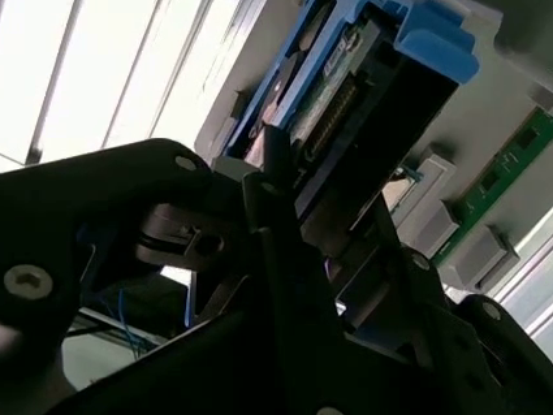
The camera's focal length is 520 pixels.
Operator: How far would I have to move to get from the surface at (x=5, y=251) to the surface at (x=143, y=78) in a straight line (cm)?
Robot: It's about 23.8 cm.
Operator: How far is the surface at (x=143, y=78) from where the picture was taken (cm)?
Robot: Roughly 29.2 cm.
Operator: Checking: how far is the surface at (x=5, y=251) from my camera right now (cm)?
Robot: Looks like 7.1 cm.
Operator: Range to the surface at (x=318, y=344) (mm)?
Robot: About 77 mm.
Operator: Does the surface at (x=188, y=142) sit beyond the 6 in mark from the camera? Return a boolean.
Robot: True
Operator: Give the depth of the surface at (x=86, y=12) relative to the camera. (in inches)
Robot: Maybe 10.8 in.
